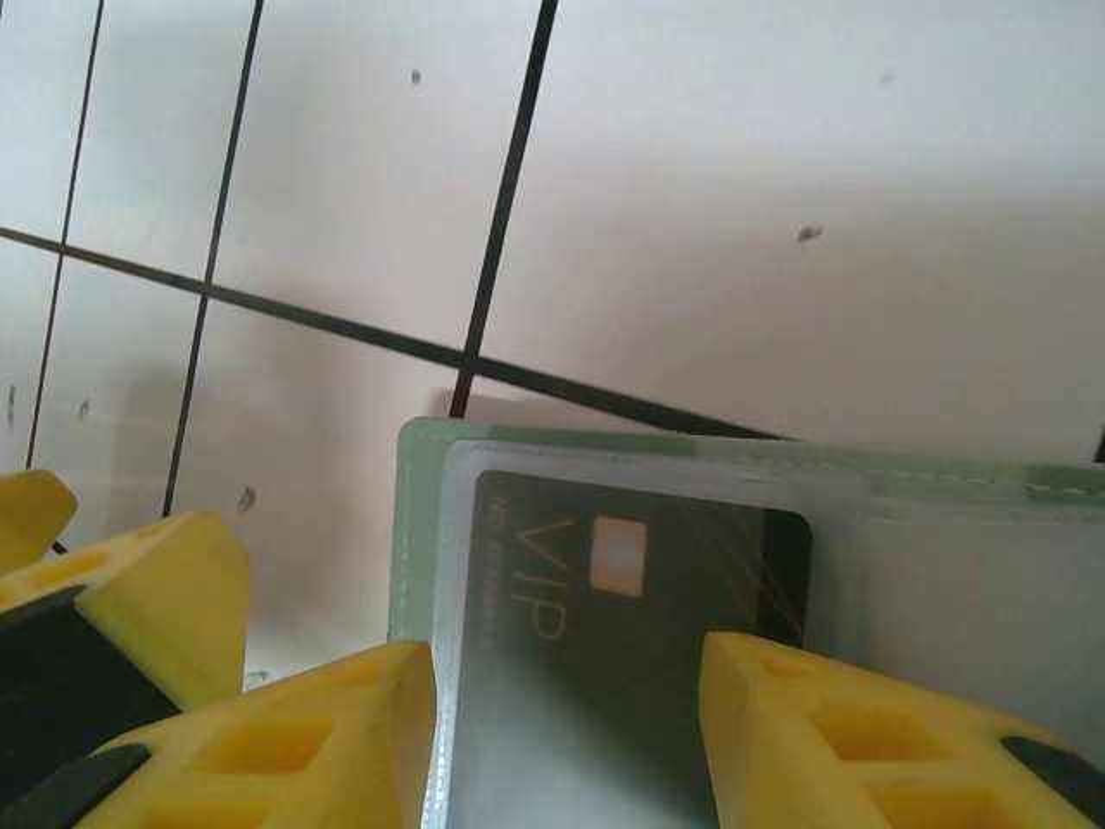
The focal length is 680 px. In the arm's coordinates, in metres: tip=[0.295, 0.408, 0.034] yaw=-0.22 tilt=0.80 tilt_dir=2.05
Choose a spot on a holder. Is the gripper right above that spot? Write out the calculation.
Holder: at (416, 520)
Where the gripper would land: (604, 658)
Offset right in the image ≈ -0.042 m
Offset up in the image ≈ 0.020 m
Image right, in the arm's axes = (cos(yaw), sin(yaw)) = (cos(-0.22), sin(-0.22)) = (0.976, -0.218)
Image up, in the arm's axes = (-sin(yaw), cos(yaw)) = (0.218, 0.976)
Move = offset right × image right + offset up × image up = -0.042 × (0.976, -0.218) + 0.020 × (0.218, 0.976) = (-0.037, 0.029) m
New position = tip + move = (0.295, 0.408) + (-0.037, 0.029) = (0.258, 0.437) m
Length of the move = √((-0.037)² + 0.029²) = 0.047 m
Lined up (within 0.02 m)? 0.047 ≥ 0.02, so no
